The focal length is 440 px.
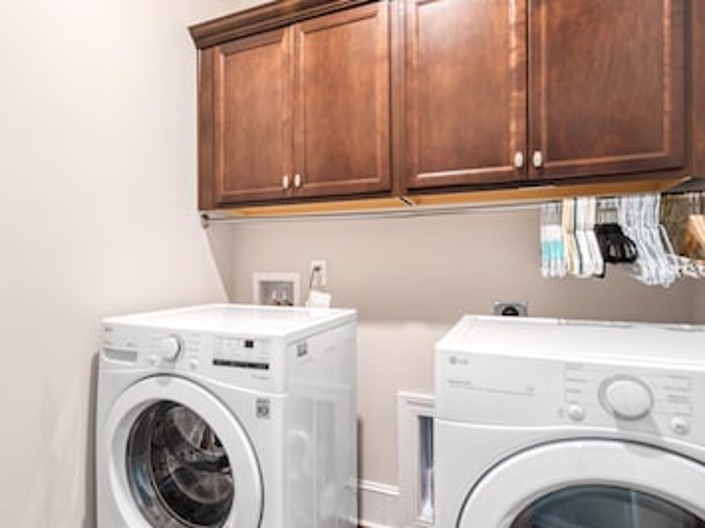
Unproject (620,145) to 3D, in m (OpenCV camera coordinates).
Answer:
(0.74, -0.34, 1.45)

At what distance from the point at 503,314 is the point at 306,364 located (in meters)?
0.89

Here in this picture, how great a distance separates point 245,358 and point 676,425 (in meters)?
0.88

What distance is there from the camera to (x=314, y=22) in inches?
68.8

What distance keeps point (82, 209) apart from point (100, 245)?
137 millimetres

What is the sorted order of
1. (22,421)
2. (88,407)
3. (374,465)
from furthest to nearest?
(374,465) > (88,407) > (22,421)

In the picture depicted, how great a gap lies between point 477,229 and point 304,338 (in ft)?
3.13

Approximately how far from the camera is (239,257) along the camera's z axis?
222 centimetres

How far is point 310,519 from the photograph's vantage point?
4.11 feet

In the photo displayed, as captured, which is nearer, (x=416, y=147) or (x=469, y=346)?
(x=469, y=346)

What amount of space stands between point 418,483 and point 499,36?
1.69m

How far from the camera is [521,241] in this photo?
72.0 inches

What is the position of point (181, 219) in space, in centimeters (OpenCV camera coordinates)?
(-77, -19, 183)

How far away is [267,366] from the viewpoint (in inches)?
43.1

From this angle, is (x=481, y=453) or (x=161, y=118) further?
(x=161, y=118)

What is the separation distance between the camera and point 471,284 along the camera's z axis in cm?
187

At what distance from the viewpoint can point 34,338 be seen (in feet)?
3.81

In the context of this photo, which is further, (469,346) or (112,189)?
(112,189)

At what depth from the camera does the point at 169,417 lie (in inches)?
51.2

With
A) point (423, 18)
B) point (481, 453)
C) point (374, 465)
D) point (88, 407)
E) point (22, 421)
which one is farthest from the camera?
point (374, 465)

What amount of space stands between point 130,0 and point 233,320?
1279 mm

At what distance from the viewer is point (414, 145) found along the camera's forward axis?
1617 mm

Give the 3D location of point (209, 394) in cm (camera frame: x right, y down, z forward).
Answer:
(-40, 36, 113)
